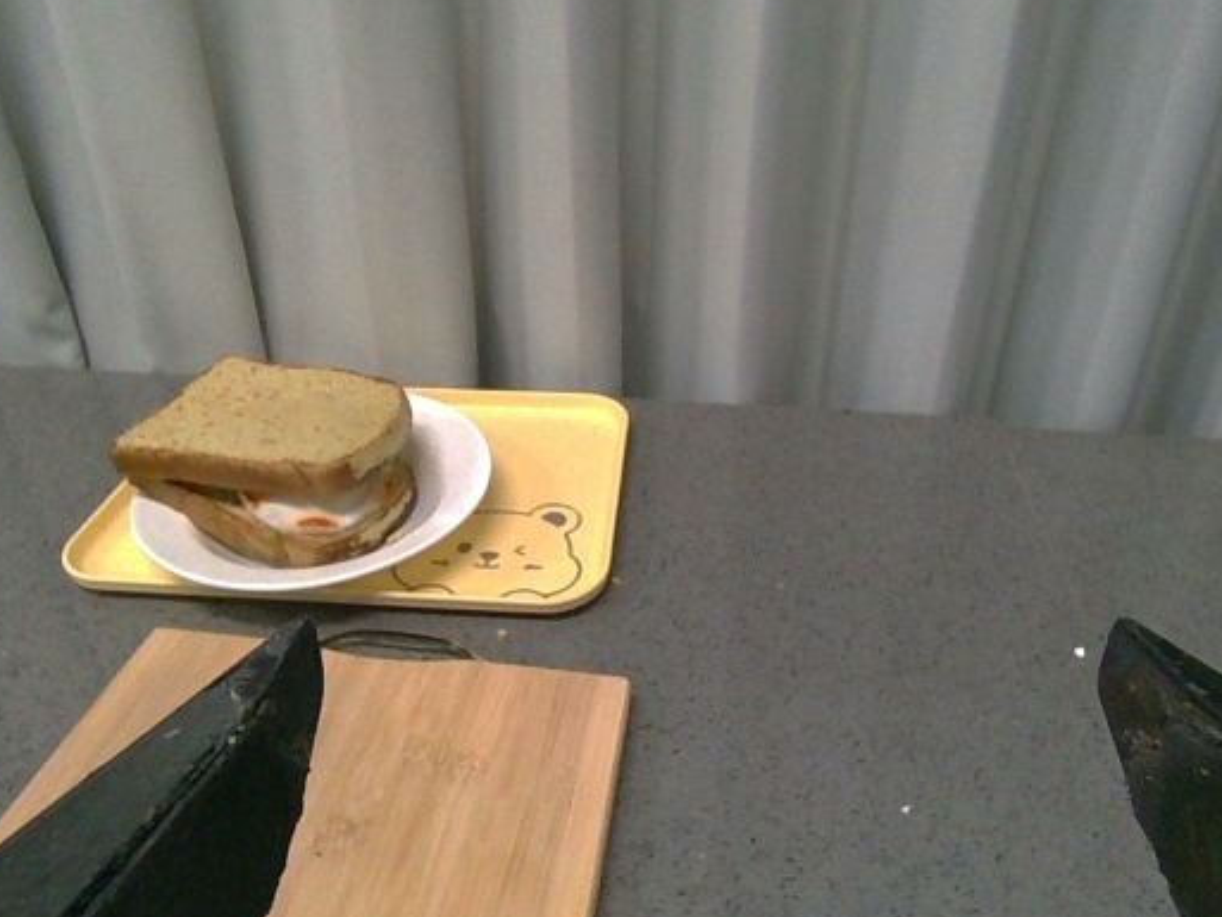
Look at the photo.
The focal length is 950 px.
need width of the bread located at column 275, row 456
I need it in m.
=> About 0.160 meters
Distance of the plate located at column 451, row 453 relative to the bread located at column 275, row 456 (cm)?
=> About 12.5 centimeters
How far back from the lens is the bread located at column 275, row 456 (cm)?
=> About 48.6 centimeters
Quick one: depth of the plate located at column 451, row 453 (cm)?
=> About 58.6 centimeters
